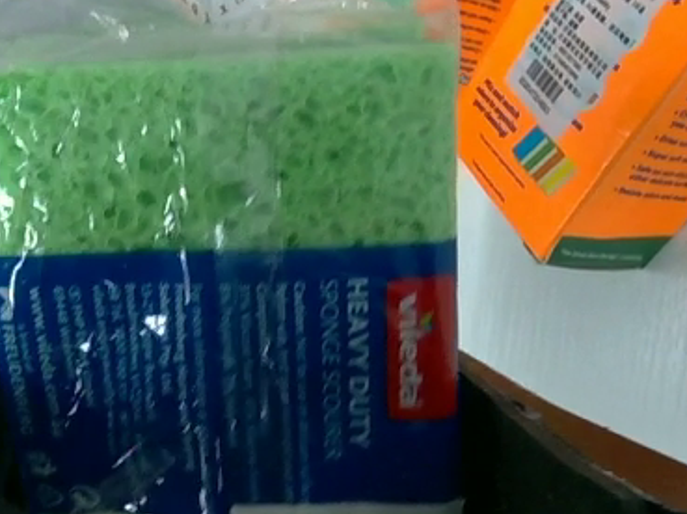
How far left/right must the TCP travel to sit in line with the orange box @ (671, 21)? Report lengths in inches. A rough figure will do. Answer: right by 5 in
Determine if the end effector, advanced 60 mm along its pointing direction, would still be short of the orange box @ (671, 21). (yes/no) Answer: yes
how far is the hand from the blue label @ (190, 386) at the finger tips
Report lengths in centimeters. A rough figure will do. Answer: 4 cm
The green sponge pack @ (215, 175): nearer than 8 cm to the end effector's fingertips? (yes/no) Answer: yes
